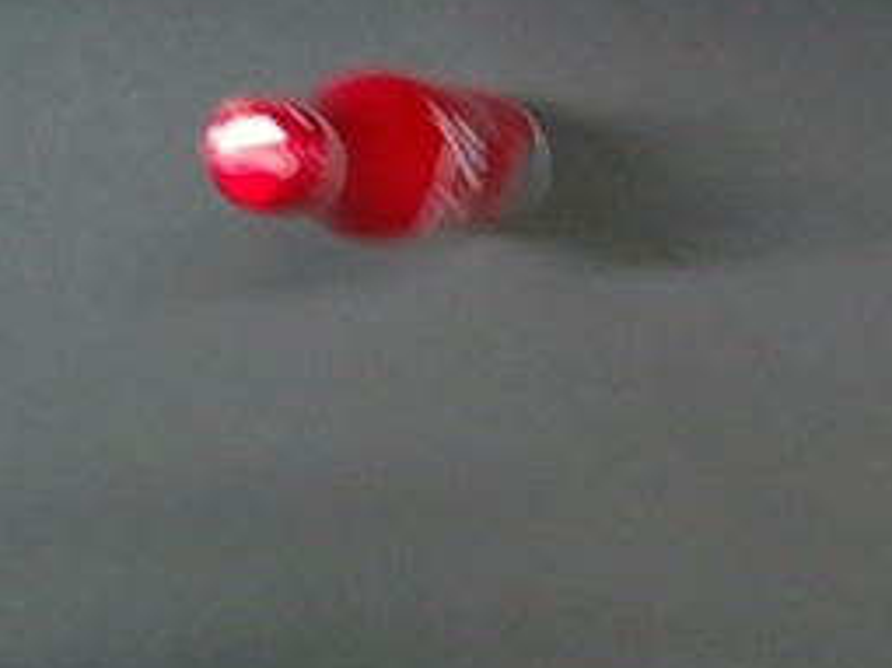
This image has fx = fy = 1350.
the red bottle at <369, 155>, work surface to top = 182mm
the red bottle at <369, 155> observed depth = 365mm
